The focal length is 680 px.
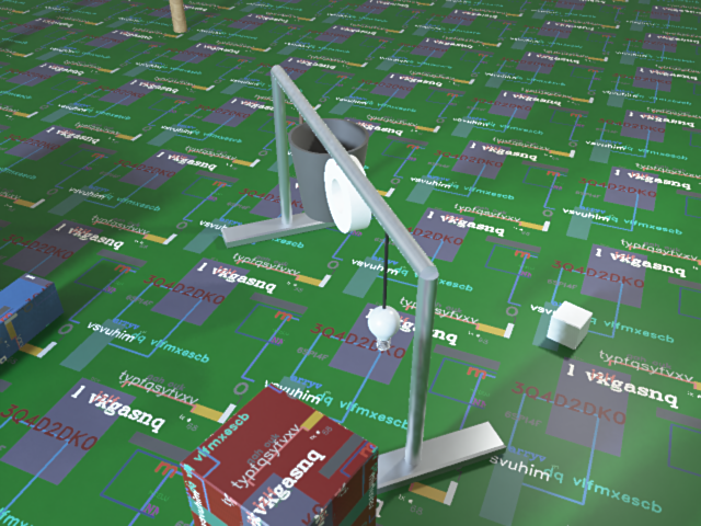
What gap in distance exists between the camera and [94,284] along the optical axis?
2.522ft

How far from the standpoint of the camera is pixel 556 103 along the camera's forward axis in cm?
115.8

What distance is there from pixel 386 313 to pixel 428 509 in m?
0.158

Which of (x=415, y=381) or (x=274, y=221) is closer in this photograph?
(x=415, y=381)

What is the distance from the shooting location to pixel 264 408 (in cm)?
36.3

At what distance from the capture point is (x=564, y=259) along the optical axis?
80.5 centimetres

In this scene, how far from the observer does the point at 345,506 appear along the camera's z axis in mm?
336

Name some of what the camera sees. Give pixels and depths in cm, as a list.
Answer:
- bulb [383,326]: 54.6 cm
- cube [570,324]: 67.1 cm

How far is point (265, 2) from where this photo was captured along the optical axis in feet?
5.323

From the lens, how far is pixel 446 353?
68.0 centimetres

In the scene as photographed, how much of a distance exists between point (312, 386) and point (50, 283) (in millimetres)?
295

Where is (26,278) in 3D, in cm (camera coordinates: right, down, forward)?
(-33.6, 1.6, 70.9)

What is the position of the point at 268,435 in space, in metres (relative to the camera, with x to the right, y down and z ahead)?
(-0.042, 0.088, 0.348)

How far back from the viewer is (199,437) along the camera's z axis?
597mm

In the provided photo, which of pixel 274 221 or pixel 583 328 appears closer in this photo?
pixel 583 328

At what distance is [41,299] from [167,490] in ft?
0.861

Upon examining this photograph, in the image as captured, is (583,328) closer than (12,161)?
Yes

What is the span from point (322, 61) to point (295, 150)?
73.1cm
